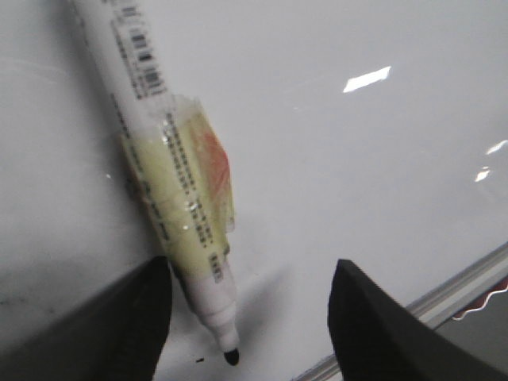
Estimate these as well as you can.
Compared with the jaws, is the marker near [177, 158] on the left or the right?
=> left
